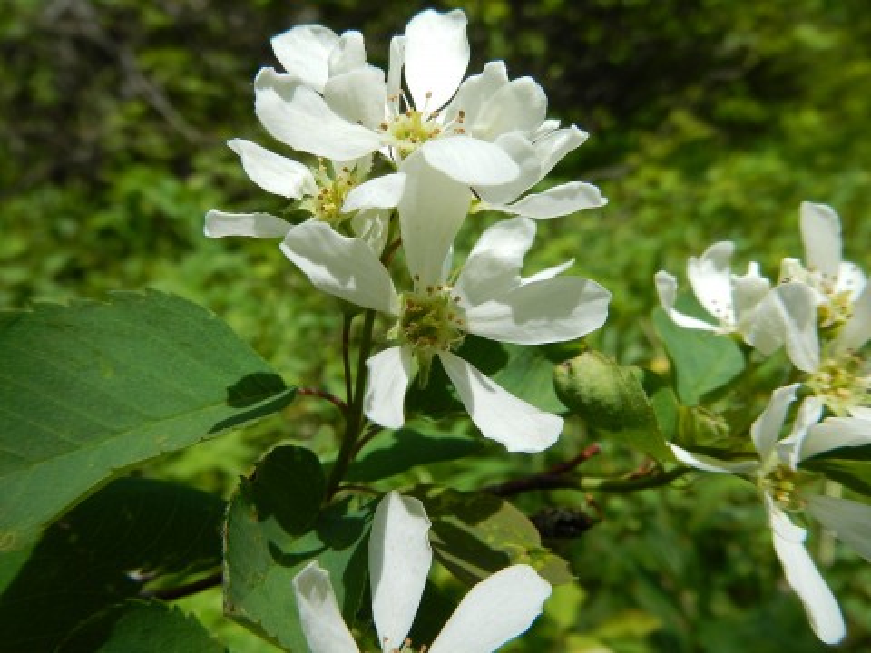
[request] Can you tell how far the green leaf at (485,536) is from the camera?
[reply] 0.146 meters
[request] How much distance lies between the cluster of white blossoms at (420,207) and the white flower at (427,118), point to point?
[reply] 0.018 meters
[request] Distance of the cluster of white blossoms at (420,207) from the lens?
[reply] 0.140 meters
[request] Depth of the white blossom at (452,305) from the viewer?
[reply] 0.148 meters
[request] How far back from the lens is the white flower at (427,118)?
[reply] 0.155 meters
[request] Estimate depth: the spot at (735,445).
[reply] 0.154 meters
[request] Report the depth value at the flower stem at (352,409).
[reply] 0.148 meters
